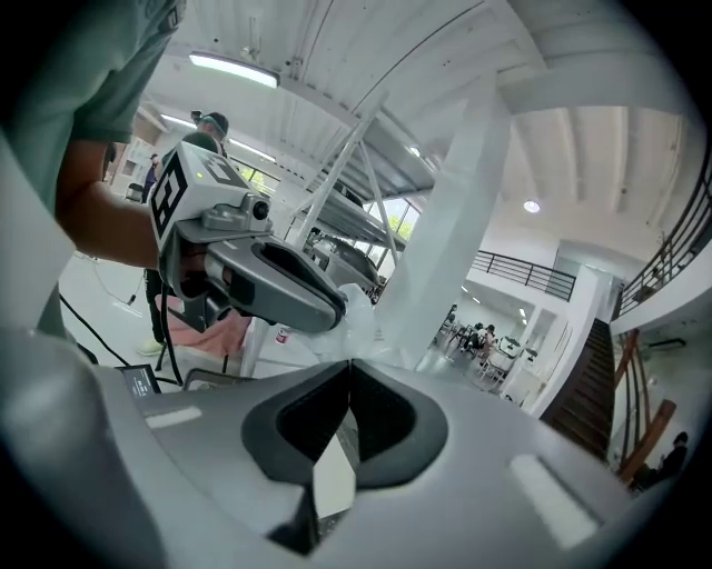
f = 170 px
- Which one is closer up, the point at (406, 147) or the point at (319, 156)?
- The point at (406, 147)
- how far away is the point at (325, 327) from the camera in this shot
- 4.7 inches
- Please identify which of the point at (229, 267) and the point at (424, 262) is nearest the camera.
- The point at (229, 267)
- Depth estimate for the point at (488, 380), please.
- 106.3 inches
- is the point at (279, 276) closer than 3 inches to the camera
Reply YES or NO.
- NO
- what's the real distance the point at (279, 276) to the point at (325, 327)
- 2.0 inches
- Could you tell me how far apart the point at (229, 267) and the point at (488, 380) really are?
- 177.0 inches
